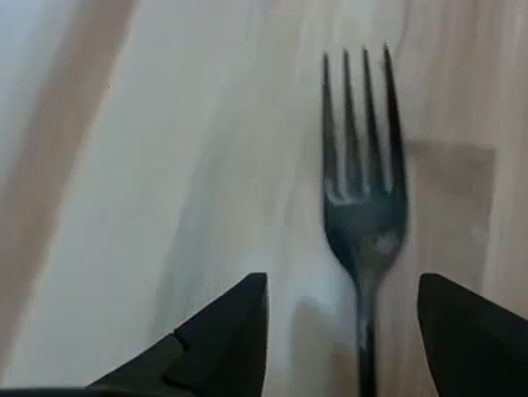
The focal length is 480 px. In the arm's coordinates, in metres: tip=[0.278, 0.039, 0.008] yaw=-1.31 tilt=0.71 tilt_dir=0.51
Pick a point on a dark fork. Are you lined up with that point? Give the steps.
Dark fork: pixel (361, 208)
Going straight down, the gripper lands at: (354, 308)
Gap right in the image ≈ 0.003 m
Gap up in the image ≈ 0.028 m
Image right, in the arm's axes = (cos(yaw), sin(yaw)) = (cos(-1.31), sin(-1.31)) = (0.258, -0.966)
Image up, in the arm's axes = (-sin(yaw), cos(yaw)) = (0.966, 0.258)
Move = gap right × image right + gap up × image up = 0.003 × (0.258, -0.966) + 0.028 × (0.966, 0.258) = (0.028, 0.004) m
Target = tip + move = (0.278, 0.039) + (0.028, 0.004) = (0.306, 0.043) m
Distance to move = √(0.028² + 0.004²) = 0.028 m
Lined up (within 0.02 m)? 0.028 ≥ 0.02, so no
